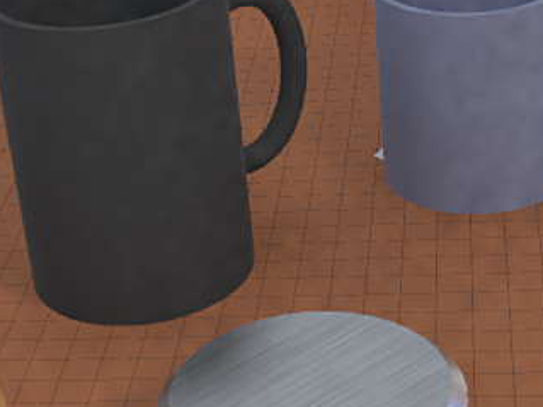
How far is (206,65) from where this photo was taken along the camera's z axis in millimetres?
520

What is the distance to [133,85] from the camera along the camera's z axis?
507 mm

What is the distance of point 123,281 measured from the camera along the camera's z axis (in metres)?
0.539

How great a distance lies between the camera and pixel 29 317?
0.558 metres

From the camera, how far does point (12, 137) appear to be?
53.6 centimetres
